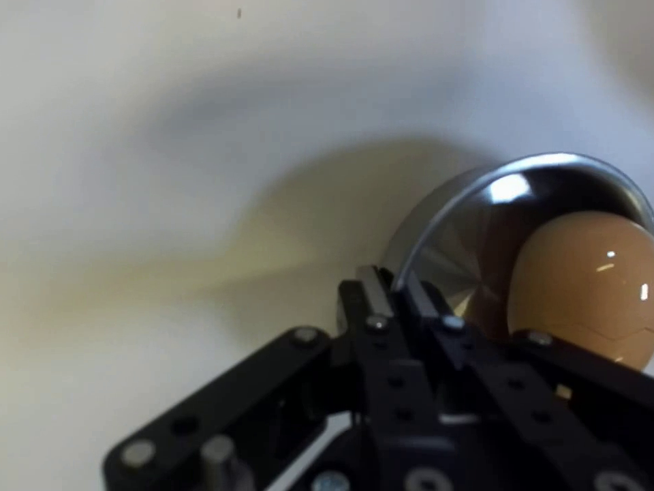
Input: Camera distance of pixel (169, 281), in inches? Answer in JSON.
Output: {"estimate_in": 7.2}
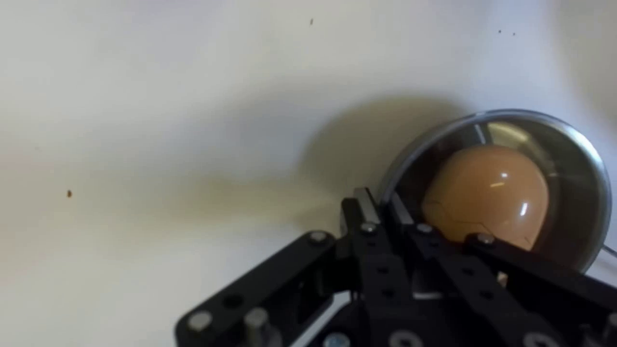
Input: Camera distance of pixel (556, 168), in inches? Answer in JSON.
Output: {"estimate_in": 6.5}
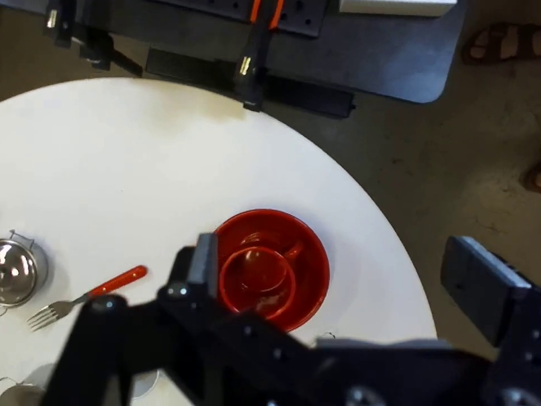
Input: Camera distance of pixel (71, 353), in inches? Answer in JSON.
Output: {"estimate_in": 3.4}
